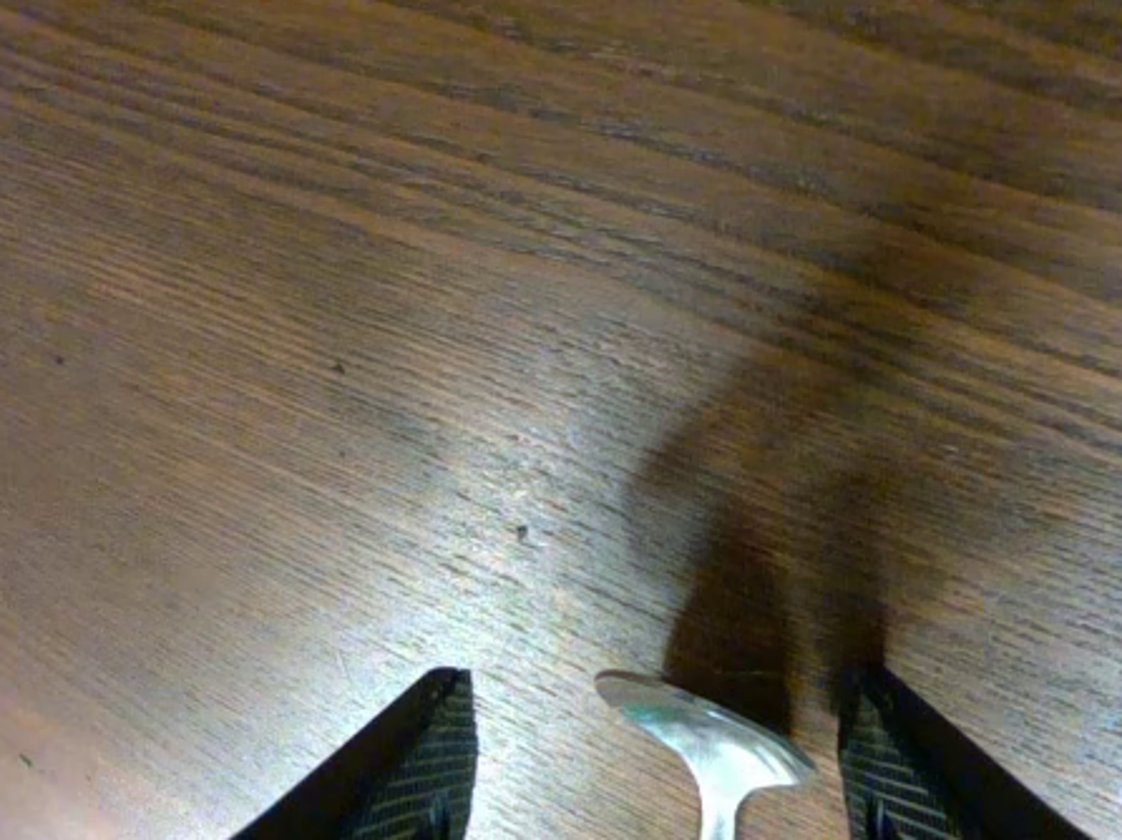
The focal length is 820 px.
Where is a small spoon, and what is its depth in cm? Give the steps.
Position in the image: (743, 758)
Opposite edges: (597, 685), (740, 804)
Span in pixels = √((740 − 597)² + (804 − 685)²) = 186 px
Actual span ≈ 2.6 cm
Depth = focal length × actual span / span in pixels = 820 × 2.6 / 186 = 11.5 cm
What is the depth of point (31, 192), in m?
0.122
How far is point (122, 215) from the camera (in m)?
0.115
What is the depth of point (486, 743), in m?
0.138
